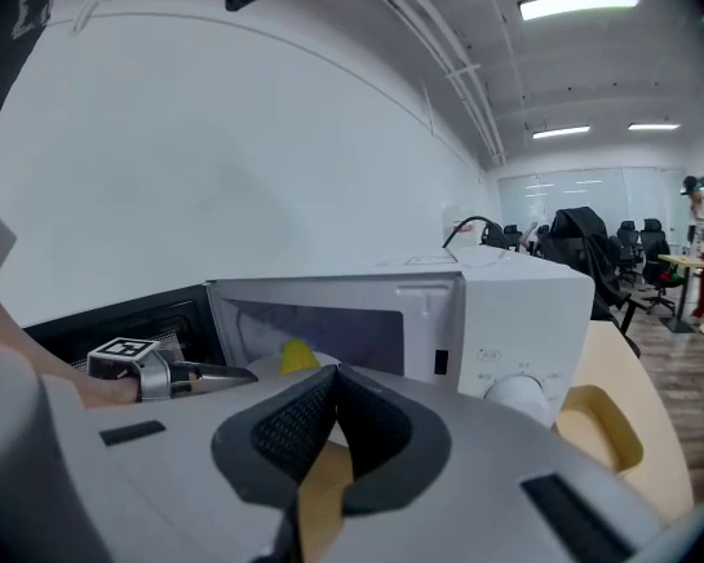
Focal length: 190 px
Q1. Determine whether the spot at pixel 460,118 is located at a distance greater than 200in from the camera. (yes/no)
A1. No

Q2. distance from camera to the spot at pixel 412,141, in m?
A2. 1.258m

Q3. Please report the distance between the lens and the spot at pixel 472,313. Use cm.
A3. 10.3cm

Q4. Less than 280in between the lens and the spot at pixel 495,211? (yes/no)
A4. Yes

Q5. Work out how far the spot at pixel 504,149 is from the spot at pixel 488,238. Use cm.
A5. 292.5cm

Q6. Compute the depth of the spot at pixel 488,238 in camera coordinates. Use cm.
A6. 175.1cm

